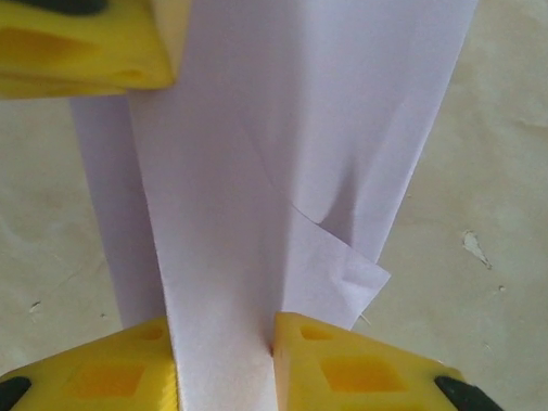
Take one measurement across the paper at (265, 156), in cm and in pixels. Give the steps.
Real size ≈ 9.3 cm
Endpoints: (91, 99), (399, 200)
Size in the image = √((399 − 91)² + (200 − 99)²) = 324 px
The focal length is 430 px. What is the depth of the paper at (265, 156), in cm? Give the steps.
Depth = focal length × real size / size in the image = 430 × 9.3 / 324 = 12.3 cm
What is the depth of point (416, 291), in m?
0.122
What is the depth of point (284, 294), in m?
0.112
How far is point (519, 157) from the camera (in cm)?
13.6
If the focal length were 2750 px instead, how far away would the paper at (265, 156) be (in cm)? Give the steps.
Depth = focal length × real size / size in the image = 2750 × 9.3 / 324 = 78.9 cm
